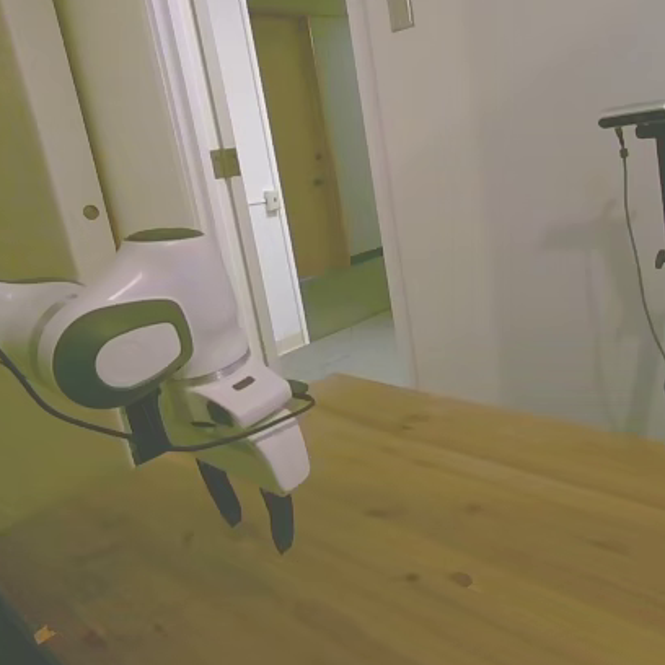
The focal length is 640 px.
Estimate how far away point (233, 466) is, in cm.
64.9
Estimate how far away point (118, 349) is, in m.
0.51
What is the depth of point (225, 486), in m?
0.72
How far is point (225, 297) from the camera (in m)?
0.60
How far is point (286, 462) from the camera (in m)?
0.60
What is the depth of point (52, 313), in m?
0.53
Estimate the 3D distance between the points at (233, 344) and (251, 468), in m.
0.12
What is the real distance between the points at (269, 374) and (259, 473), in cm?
9.5
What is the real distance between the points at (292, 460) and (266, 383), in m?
0.08
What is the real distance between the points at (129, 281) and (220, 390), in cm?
12.9
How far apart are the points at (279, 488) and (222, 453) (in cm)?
8.7
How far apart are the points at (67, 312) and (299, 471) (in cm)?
24.7
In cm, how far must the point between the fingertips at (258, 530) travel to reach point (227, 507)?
4.5
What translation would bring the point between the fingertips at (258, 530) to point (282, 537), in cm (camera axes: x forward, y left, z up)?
-3.8, -3.6, 0.6
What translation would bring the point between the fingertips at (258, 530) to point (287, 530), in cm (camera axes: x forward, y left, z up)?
-3.4, -4.0, 1.2
